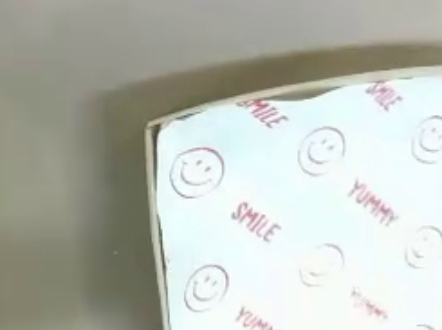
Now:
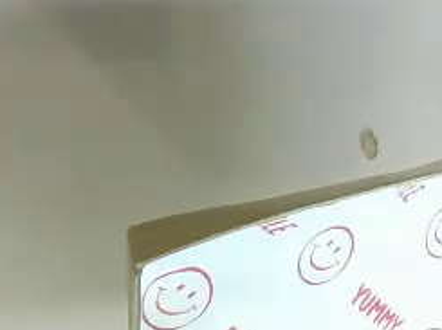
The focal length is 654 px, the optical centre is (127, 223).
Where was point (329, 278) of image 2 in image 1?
moved
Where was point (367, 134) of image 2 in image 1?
out of view
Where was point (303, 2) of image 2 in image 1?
out of view
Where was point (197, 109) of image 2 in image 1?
out of view
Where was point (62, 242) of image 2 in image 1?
out of view
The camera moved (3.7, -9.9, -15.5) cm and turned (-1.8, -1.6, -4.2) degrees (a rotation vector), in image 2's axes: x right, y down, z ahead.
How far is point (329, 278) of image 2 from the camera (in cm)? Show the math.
In image 1: it moved, so can't triangulate
Depth by eye ≈ 16.3 cm
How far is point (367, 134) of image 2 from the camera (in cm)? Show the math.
In image 1: out of view, so can't triangulate
Depth by eye ≈ 31.6 cm
